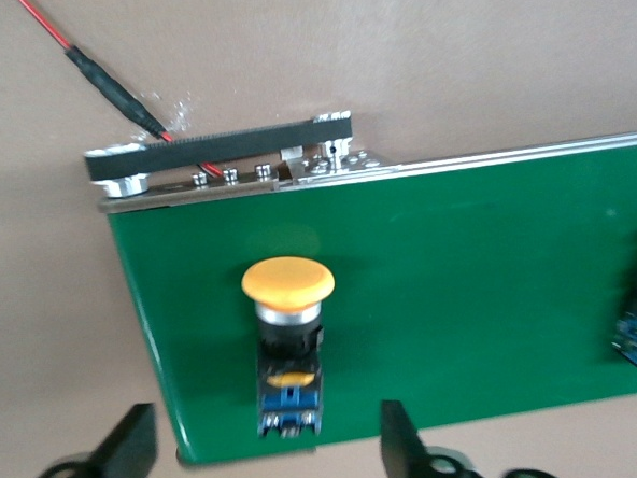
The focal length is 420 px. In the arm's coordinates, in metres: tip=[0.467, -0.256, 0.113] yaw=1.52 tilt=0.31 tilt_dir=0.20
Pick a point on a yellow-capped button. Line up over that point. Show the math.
Yellow-capped button: at (288, 338)
Spot straight below the gripper: (268, 371)
Gap right in the image ~ 0.010 m
Gap up in the image ~ 0.016 m
Image right, in the arm's axes = (cos(yaw), sin(yaw)) = (cos(1.52), sin(1.52)) = (0.051, 0.999)
Image up, in the arm's axes = (-sin(yaw), cos(yaw)) = (-0.999, 0.051)
Move = gap right * image right + gap up * image up = 0.010 * (0.051, 0.999) + 0.016 * (-0.999, 0.051) = (-0.015, 0.011) m
Target = tip + move = (0.467, -0.256) + (-0.015, 0.011) = (0.452, -0.245) m
Distance to move = sqrt((-0.015)**2 + 0.011**2) = 0.019 m
Already lined up (within 0.02 m)? 0.019 < 0.02, so yes
